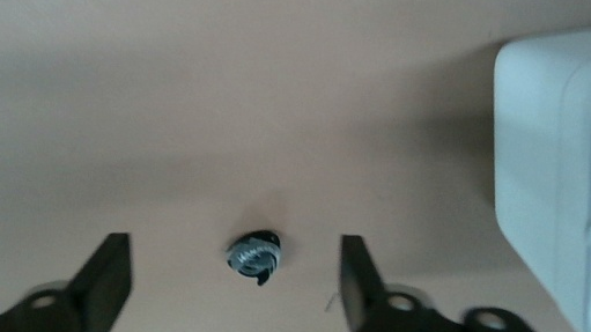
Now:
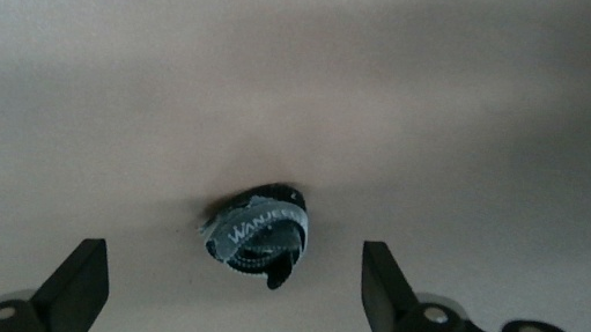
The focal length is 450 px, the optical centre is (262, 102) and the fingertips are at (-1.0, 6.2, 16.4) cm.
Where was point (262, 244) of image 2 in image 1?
[254, 264]
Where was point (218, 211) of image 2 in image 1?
[233, 243]
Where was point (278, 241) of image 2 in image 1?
[262, 263]
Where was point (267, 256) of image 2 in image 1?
[257, 269]
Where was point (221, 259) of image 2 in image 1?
[234, 269]
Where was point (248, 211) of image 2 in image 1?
[248, 245]
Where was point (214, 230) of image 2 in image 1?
[231, 254]
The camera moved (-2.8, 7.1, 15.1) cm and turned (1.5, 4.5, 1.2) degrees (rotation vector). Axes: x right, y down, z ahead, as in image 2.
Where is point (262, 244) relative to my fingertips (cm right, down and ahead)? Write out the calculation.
Same point in image 1: (254, 264)
Lens distortion: small
With the camera's turn undone = (254, 264) rotated by (-1.5, -4.5, -1.2) degrees = (222, 279)
Shift in x = 222 - 262 = -40 px
Pixels from centre = 222 - 262 = -40 px
Depth = (focal length * move right - pixels from centre * move ahead) / shift = (450 * (-2.8) - (-40) * 15.1) / (-40) = (-1260 - (-604)) / (-40) = -656 / (-40) = 16.4 cm
Right of the camera = (x - centre x) * depth / focal length = (262 - 262) * 16.4 / 450 = 0.0 cm
Down from the camera = (y - centre y) * depth / focal length = (244 - 102) * 16.4 / 450 = 5.2 cm
From the fingertips = (right, down, depth) - fingertips = (0.0, 5.2, 16.4) - (-1.0, 6.2, 16.4) = (1.0, -1.0, 0.0) cm
Between the fingers? yes
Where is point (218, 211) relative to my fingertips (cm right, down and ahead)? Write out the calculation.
Same point in image 1: (233, 243)
Lens distortion: small
With the camera's turn undone = (233, 243) rotated by (-1.5, -4.5, -1.2) degrees = (200, 258)
Shift in y = 258 - 211 = 47 px
Pixels from centre = 258 - 102 = 156 px
Depth = (focal length * move down - pixels from centre * move ahead) / shift = (450 * 7.1 - 156 * 15.1) / 47 = (3195 - 2355.6) / 47 = 839.4 / 47 = 17.9 cm
Right of the camera = (x - centre x) * depth / focal length = (218 - 262) * 17.9 / 450 = -1.8 cm
Down from the camera = (y - centre y) * depth / focal length = (211 - 102) * 17.9 / 450 = 4.3 cm
From the fingertips = (right, down, depth) - fingertips = (-1.8, 4.3, 17.9) - (-1.0, 6.2, 16.4) = (-0.8, -1.9, 1.5) cm
Between the fingers? no
